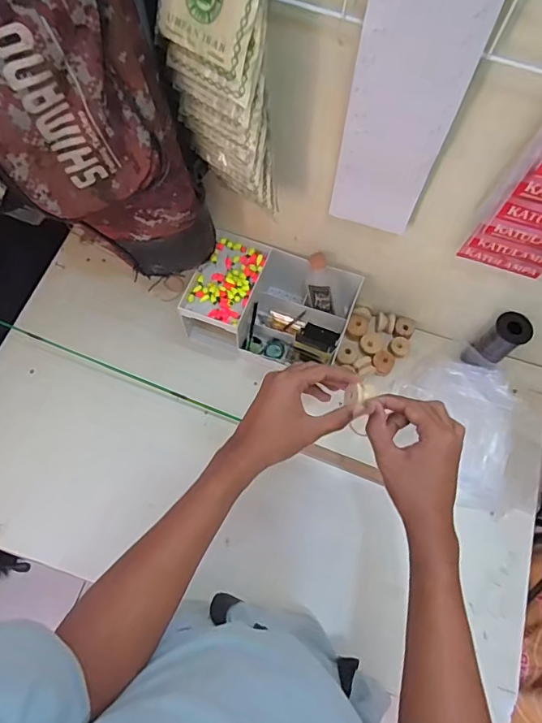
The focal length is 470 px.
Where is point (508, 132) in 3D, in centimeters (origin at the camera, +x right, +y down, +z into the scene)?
(21.7, -20.9, 43.1)

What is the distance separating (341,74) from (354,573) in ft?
1.873

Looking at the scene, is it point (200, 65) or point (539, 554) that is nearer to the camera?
point (200, 65)

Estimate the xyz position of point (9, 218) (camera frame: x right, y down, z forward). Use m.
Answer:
(-0.434, -0.236, 0.782)

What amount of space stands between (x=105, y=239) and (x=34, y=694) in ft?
1.541

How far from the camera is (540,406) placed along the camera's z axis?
711 millimetres

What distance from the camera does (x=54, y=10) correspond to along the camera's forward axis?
33.1cm

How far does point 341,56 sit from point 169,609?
19.62 inches

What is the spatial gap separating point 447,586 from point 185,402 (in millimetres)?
433

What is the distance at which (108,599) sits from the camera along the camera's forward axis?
0.366m

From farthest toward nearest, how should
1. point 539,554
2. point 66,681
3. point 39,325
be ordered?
point 539,554 > point 39,325 > point 66,681

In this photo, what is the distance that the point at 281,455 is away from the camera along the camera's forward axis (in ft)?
1.436

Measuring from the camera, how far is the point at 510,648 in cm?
58.9

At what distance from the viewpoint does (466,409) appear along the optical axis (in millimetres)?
673

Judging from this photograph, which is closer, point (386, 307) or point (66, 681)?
point (66, 681)

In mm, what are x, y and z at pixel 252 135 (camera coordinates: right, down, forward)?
(-17, -210, 438)

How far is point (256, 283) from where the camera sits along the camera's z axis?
2.193 ft

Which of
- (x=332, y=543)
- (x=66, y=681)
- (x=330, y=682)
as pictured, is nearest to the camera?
(x=66, y=681)

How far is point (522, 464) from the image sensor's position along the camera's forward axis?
663mm

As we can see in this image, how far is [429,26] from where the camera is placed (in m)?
0.349

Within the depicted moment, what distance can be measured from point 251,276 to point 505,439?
0.425 meters

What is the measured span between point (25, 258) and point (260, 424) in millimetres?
570

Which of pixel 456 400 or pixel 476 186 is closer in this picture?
pixel 476 186
